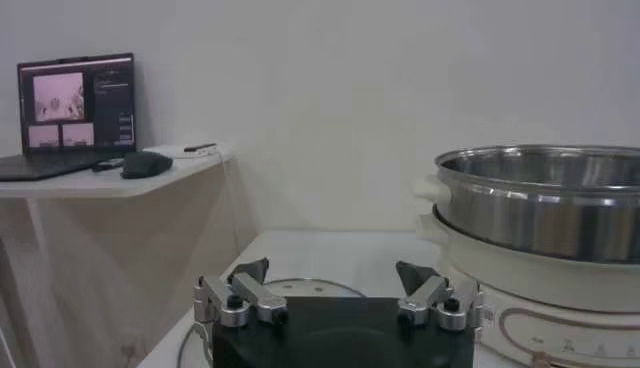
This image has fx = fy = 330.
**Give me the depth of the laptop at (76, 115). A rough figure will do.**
34in

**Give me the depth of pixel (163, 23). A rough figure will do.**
32in

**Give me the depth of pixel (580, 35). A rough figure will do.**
24in

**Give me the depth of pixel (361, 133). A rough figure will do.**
30in

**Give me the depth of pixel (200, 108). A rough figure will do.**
33in

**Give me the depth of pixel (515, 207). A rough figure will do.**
13in

